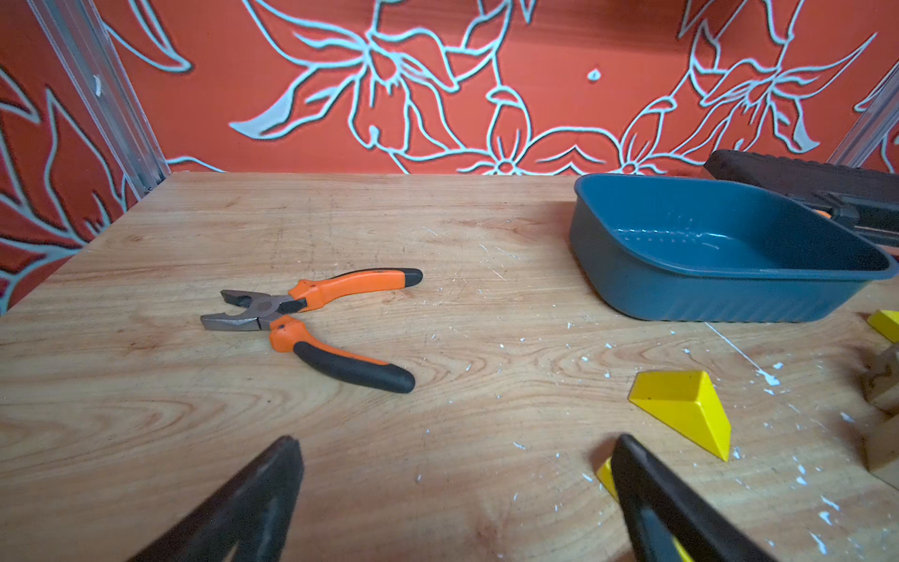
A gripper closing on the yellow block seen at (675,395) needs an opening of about 4 centimetres.
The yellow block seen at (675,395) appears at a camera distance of 20 centimetres.
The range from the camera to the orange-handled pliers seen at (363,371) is 20 centimetres.
